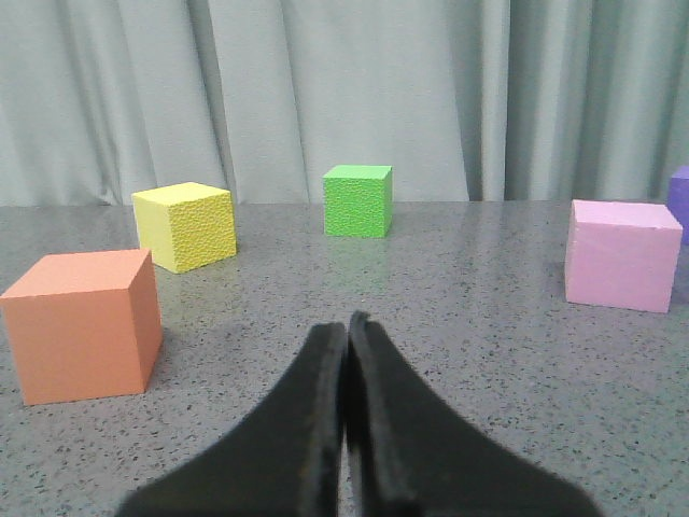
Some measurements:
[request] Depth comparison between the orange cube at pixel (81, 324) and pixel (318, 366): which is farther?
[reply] the orange cube at pixel (81, 324)
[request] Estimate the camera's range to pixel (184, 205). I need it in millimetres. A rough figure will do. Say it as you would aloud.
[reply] four hundred thirty-five millimetres
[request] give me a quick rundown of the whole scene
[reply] Several plain coloured blocks are spread out on a speckled grey surface, with one cut off at the right edge. A pale pleated curtain hangs behind them. The dark, pointed gripper pokes in from the bottom and isn't holding anything.
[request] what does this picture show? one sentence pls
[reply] A wrist-camera view of coloured blocks sitting on a speckled grey tabletop in front of a light curtain.
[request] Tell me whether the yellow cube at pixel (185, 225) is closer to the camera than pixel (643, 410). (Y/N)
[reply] N
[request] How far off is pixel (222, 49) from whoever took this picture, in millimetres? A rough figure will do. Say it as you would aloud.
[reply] five hundred seventy-nine millimetres
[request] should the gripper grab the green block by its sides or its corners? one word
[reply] Sides
